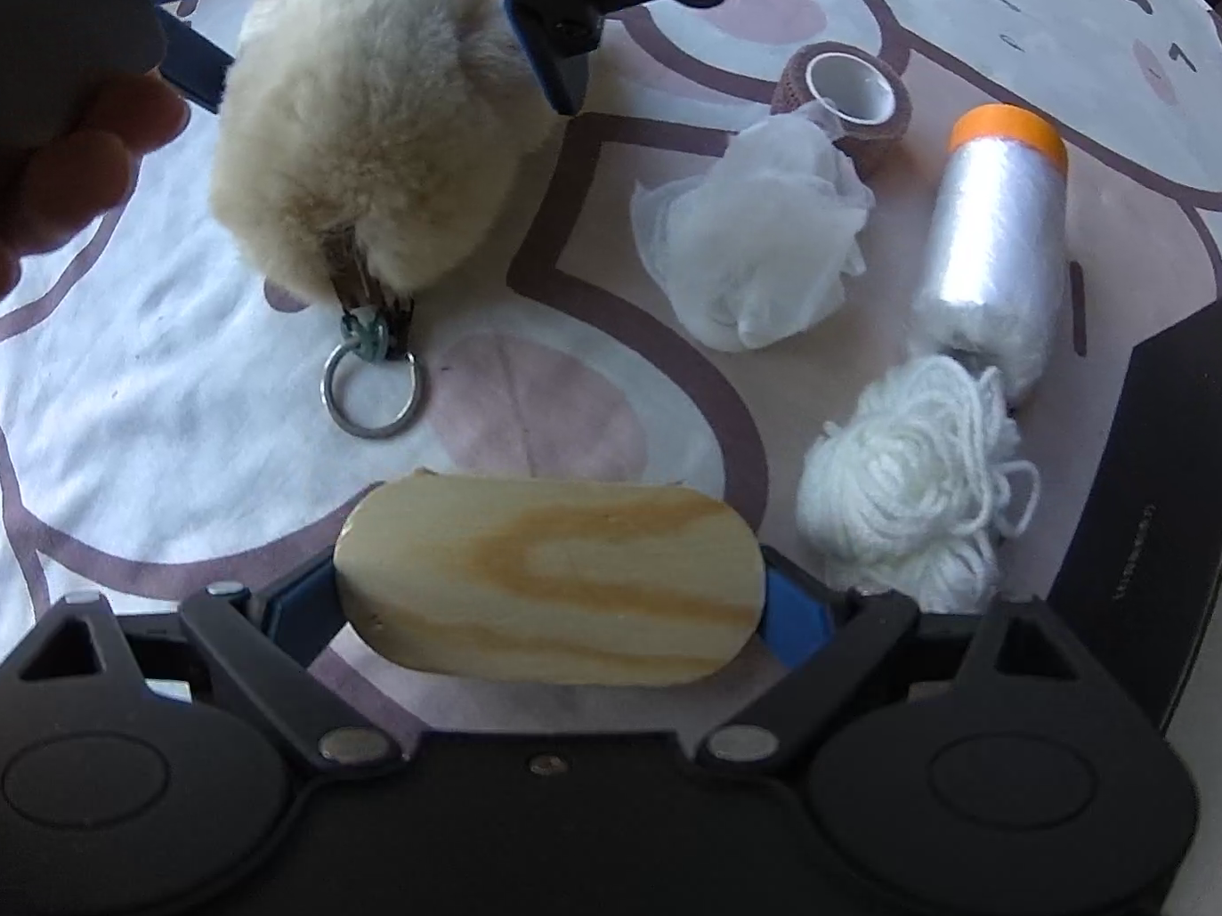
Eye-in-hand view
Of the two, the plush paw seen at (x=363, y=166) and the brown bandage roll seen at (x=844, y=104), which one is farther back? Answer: The brown bandage roll is more distant.
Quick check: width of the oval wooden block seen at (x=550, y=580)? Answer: Looks like 3.9cm.
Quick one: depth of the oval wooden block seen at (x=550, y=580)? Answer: The depth is 11.3cm.
